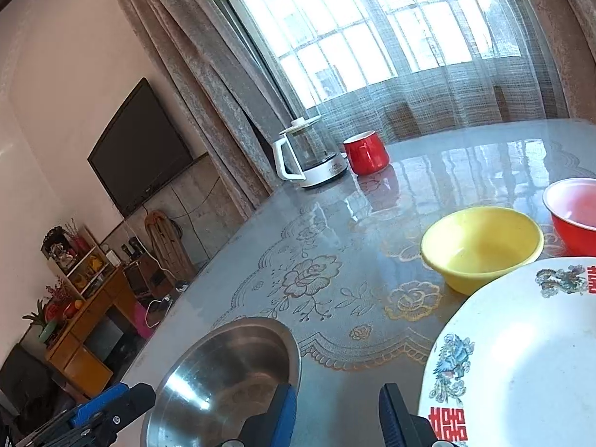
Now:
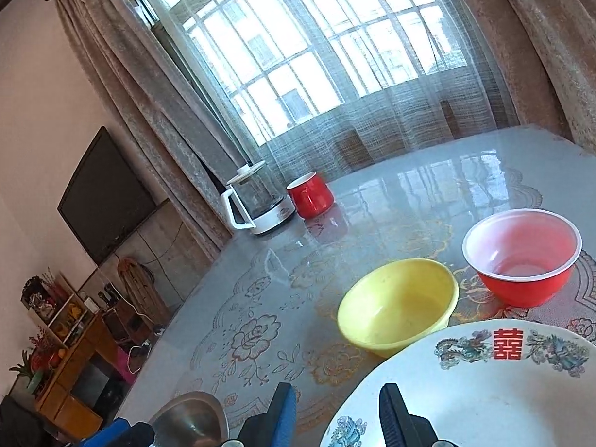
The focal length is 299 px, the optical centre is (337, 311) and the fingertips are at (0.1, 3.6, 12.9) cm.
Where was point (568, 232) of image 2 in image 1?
out of view
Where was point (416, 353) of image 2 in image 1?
[517, 280]
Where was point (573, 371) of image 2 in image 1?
out of view
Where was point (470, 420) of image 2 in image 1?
[566, 351]
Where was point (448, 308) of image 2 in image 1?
[535, 250]
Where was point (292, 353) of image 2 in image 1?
[358, 290]
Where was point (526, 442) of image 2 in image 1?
out of view
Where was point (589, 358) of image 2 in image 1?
out of view
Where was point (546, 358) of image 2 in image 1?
out of view
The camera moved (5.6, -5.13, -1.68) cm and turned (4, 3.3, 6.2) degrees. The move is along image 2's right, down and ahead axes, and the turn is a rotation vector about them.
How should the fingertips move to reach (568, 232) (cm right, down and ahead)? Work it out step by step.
In image 1: out of view, so can't triangulate
Estimated depth ≈ 20.6 cm
Right of the camera ≈ 21.1 cm
Down from the camera ≈ -7.2 cm
Offset = (right, down, depth) − fingertips = (21.1, -7.2, 20.6) − (0.1, 3.6, 12.9) = (21.0, -10.8, 7.7) cm
Between the fingers? no
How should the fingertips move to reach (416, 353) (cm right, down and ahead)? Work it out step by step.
In image 1: (517, 280)
Lens distortion: too large to triangulate
Estimated depth ≈ 20.2 cm
Right of the camera ≈ 5.5 cm
Down from the camera ≈ 3.0 cm
Offset = (right, down, depth) − fingertips = (5.5, 3.0, 20.2) − (0.1, 3.6, 12.9) = (5.4, -0.6, 7.3) cm
Between the fingers? no
